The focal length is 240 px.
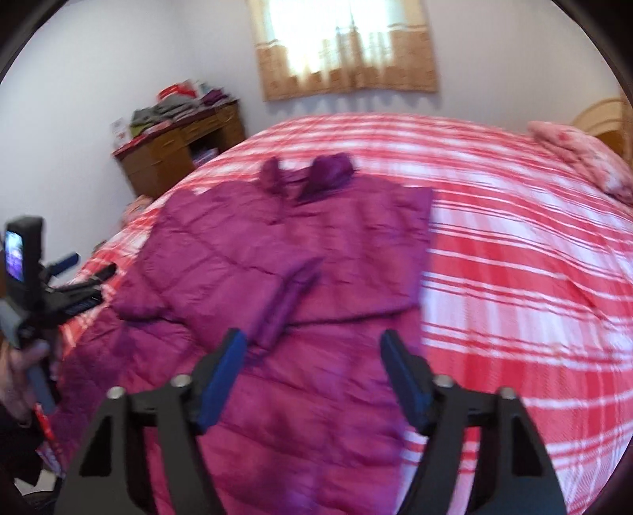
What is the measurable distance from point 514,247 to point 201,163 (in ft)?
6.880

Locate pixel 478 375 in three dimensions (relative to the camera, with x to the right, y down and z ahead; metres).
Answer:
(0.135, 0.083, 0.144)

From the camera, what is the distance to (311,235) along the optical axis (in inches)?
10.44

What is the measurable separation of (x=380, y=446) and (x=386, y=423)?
16 mm

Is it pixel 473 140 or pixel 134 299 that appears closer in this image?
pixel 134 299

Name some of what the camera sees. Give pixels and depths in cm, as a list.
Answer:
- plaid bed [514, 285]: 19.2 cm

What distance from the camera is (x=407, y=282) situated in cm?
19.0

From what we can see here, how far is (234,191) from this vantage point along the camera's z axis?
40.7 cm

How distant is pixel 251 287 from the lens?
204mm

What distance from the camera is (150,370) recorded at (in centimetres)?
17.8

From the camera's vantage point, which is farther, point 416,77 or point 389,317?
point 416,77

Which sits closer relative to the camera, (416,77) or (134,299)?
(134,299)

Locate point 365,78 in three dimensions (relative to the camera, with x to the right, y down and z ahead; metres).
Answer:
(0.438, -1.467, 1.390)

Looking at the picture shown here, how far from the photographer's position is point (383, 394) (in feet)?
0.472

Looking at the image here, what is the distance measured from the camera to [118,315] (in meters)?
0.234

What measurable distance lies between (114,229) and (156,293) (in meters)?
1.937

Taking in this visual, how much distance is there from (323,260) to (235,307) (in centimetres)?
9.3

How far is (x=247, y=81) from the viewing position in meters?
1.710
